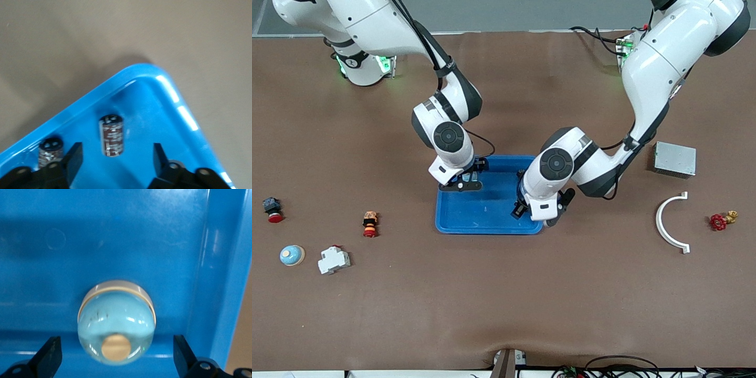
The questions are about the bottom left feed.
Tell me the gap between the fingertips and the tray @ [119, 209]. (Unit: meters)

Around 0.106 m

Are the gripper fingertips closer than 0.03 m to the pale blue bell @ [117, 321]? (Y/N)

N

